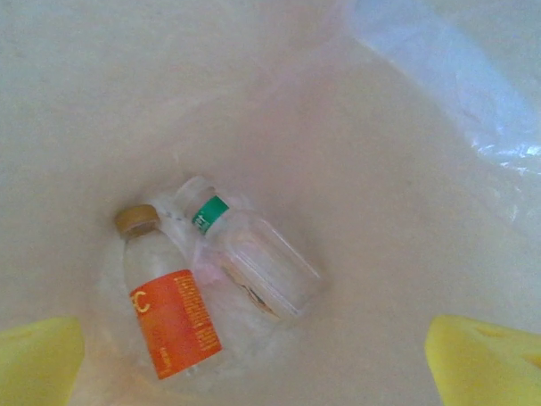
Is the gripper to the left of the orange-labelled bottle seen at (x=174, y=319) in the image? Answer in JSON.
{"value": false}
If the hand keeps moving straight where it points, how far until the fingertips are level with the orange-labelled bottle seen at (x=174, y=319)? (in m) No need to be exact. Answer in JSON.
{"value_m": 0.15}
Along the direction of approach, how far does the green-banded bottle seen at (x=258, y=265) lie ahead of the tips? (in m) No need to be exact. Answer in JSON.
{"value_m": 0.22}
